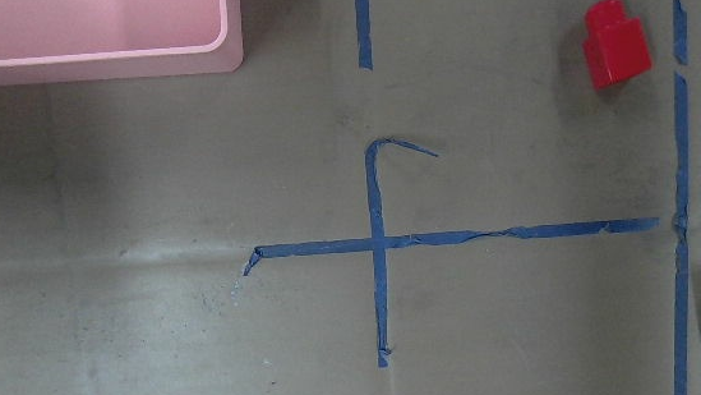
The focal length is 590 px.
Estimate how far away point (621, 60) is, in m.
0.42
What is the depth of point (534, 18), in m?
0.45
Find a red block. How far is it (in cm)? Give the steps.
Location: (616, 47)
Endpoints: (602, 1), (624, 80)
Size in pixels = √((624 − 602)² + (80 − 1)²) = 82 px
True size ≈ 5.9 cm
Distance = focal length × true size ÷ size in pixels = 590 × 5.9 ÷ 82 = 42.5 cm
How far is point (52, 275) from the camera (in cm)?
48.6
